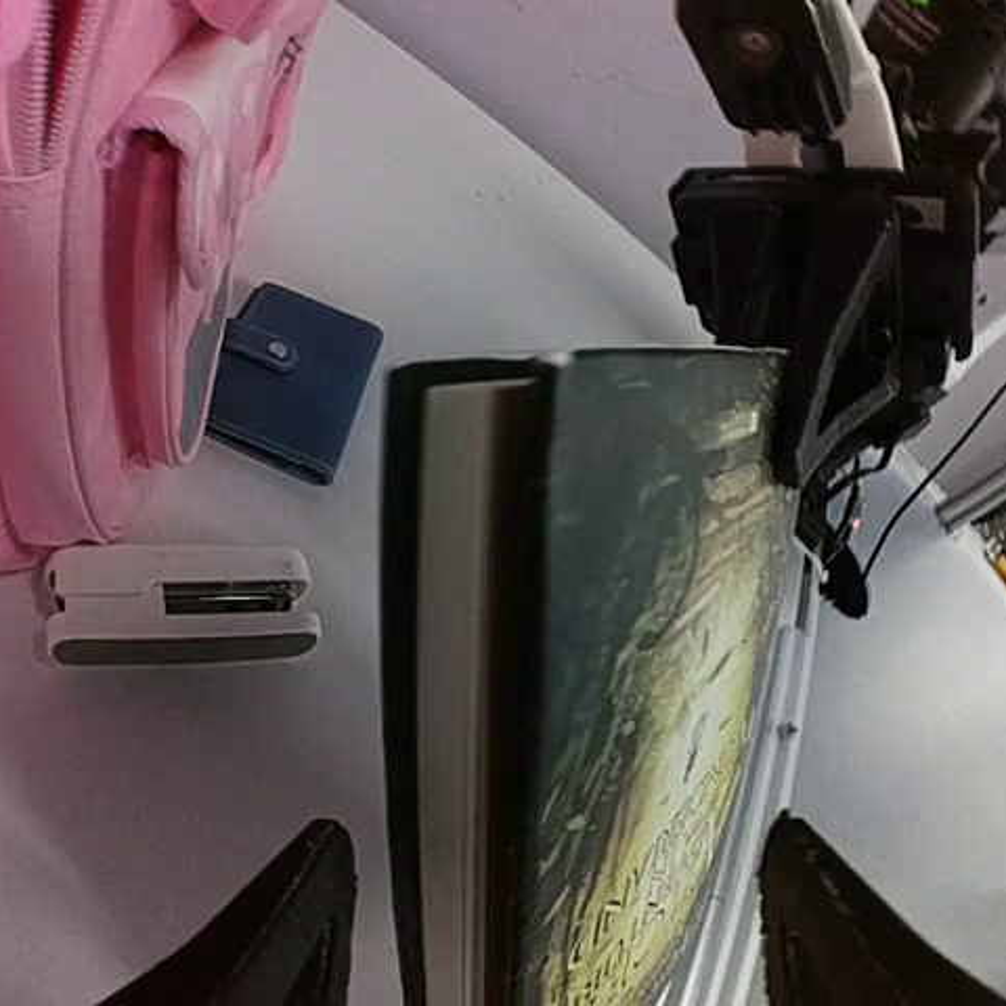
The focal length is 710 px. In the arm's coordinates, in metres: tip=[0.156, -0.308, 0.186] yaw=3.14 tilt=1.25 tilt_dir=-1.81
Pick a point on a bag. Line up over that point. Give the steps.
Bag: at (103, 141)
Where the gripper would land: (558, 854)
Offset right in the image: about -0.118 m
Offset up in the image: about 0.107 m
Image right, in the arm's axes = (cos(yaw), sin(yaw)) = (cos(3.14), sin(3.14)) = (-1.000, 0.002)
Image up, in the arm's axes = (-sin(yaw), cos(yaw)) = (-0.002, -1.000)
Move = offset right * image right + offset up * image up = -0.118 * (-1.000, 0.002) + 0.107 * (-0.002, -1.000) = (0.118, -0.107) m
New position = tip + move = (0.156, -0.308) + (0.118, -0.107) = (0.274, -0.415) m
Length of the move = sqrt(0.118^2 + (-0.107)^2) = 0.159 m
Lined up already (within 0.02 m)? 0.159 >= 0.02, so no
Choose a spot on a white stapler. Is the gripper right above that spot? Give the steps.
White stapler: at (135, 602)
Where the gripper would land: (558, 854)
Offset right in the image: about -0.076 m
Offset up in the image: about 0.092 m
Image right, in the arm's axes = (cos(yaw), sin(yaw)) = (cos(3.14), sin(3.14)) = (-1.000, 0.002)
Image up, in the arm's axes = (-sin(yaw), cos(yaw)) = (-0.002, -1.000)
Move = offset right * image right + offset up * image up = -0.076 * (-1.000, 0.002) + 0.092 * (-0.002, -1.000) = (0.076, -0.092) m
New position = tip + move = (0.156, -0.308) + (0.076, -0.092) = (0.232, -0.400) m
Length of the move = sqrt(0.076^2 + (-0.092)^2) = 0.119 m
Lined up (within 0.02 m)? 0.119 >= 0.02, so no
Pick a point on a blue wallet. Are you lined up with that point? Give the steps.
Blue wallet: at (298, 357)
Where the gripper would land: (558, 854)
Offset right in the image: about -0.051 m
Offset up in the image: about 0.249 m
Image right, in the arm's axes = (cos(yaw), sin(yaw)) = (cos(3.14), sin(3.14)) = (-1.000, 0.002)
Image up, in the arm's axes = (-sin(yaw), cos(yaw)) = (-0.002, -1.000)
Move = offset right * image right + offset up * image up = -0.051 * (-1.000, 0.002) + 0.249 * (-0.002, -1.000) = (0.051, -0.249) m
New position = tip + move = (0.156, -0.308) + (0.051, -0.249) = (0.207, -0.557) m
Length of the move = sqrt(0.051^2 + (-0.249)^2) = 0.254 m
Lined up (within 0.02 m)? 0.254 >= 0.02, so no
